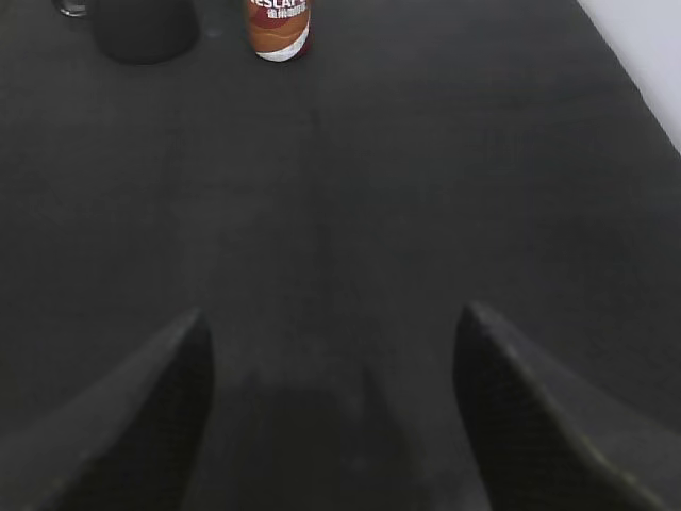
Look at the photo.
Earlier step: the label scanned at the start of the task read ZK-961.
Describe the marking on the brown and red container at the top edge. It has white brand lettering, partly cut off, with smaller Chinese characters below it.
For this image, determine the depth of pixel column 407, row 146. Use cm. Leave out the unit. 32.5
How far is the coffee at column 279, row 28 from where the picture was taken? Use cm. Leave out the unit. 34.5
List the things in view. In view are a dark tabletop, a dark mug-like object, a printed coffee container and two dark gripper fingers.
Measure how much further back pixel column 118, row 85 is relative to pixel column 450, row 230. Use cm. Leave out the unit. 7.1
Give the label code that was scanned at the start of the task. The scanned label code was ZK-961.
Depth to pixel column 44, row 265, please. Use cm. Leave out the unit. 27.1
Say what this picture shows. A mostly empty dark surface is seen from above, with a black mug-like object and a brown and red container partly visible at the top and two blurry dark gripper fingers at the bottom.
